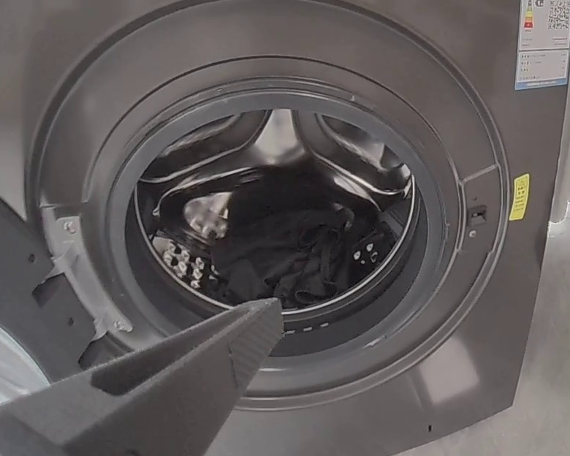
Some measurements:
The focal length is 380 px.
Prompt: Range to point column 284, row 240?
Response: 61.1 cm

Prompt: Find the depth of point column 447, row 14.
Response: 23.9 cm

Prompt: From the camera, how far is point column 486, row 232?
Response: 36.7 cm

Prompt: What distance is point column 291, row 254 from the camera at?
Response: 59.3 cm

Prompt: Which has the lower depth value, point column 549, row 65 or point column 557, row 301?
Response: Point column 549, row 65

